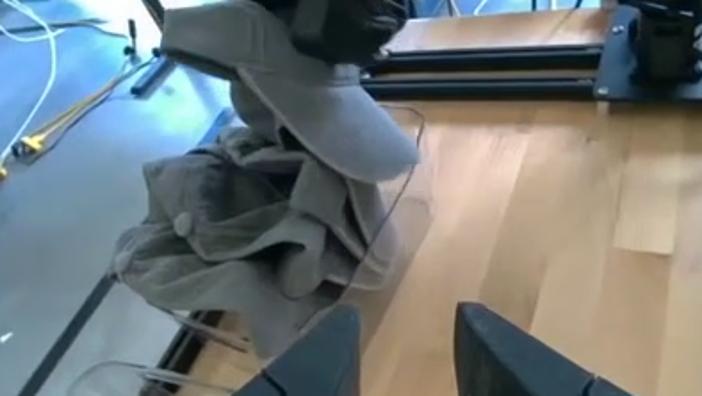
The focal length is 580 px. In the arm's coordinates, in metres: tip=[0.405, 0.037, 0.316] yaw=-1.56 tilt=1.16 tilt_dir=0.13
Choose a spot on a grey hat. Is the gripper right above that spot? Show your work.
Grey hat: at (225, 38)
Spot straight below the gripper: below the picture
Error right in the picture ≈ -0.109 m
Error up in the picture ≈ 0.289 m
Picture right, in the arm's axes = (cos(yaw), sin(yaw)) = (cos(-1.56), sin(-1.56)) = (0.011, -1.000)
Picture up, in the arm's axes = (-sin(yaw), cos(yaw)) = (1.000, 0.011)
Move = error right × picture right + error up × picture up = -0.109 × (0.011, -1.000) + 0.289 × (1.000, 0.011) = (0.288, 0.112) m
Goal = tip + move = (0.405, 0.037) + (0.288, 0.112) = (0.693, 0.149) m
Distance to move = √(0.288² + 0.112²) = 0.309 m
Lined up (within 0.02 m)? 0.309 ≥ 0.02, so no
